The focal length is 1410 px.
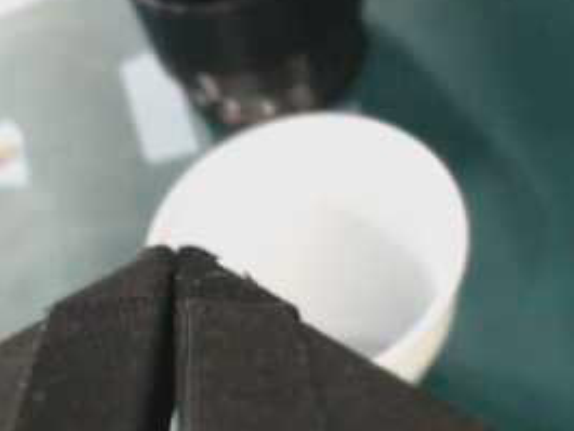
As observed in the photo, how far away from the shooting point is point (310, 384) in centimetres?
10.6

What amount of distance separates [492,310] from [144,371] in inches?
10.97

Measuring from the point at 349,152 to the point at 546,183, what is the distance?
0.279ft

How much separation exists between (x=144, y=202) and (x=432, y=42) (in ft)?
0.342

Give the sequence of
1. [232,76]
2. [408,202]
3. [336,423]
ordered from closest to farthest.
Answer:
[336,423], [408,202], [232,76]

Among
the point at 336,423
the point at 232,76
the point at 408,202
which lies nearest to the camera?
the point at 336,423

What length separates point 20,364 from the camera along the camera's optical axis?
0.365 ft

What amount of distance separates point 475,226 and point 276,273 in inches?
2.60

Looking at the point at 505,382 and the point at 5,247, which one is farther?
the point at 5,247

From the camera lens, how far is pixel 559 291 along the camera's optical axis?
0.393m

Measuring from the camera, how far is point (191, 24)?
0.386m

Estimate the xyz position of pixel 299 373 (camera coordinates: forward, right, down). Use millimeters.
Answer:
(108, 1, 12)

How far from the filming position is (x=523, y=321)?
38.9cm

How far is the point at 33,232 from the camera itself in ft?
1.445

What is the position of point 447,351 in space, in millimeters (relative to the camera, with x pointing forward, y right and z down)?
(389, 44, 37)

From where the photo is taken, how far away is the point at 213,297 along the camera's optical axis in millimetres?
132

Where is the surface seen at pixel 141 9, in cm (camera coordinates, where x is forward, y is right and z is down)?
(39.5, -4.1, -5.8)

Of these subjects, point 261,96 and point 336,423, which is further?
point 261,96

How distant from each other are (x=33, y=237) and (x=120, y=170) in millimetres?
35

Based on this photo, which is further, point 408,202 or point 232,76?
point 232,76

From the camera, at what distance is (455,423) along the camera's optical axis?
0.098m

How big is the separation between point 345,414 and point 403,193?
0.253 metres

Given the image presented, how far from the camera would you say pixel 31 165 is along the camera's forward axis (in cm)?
45.5
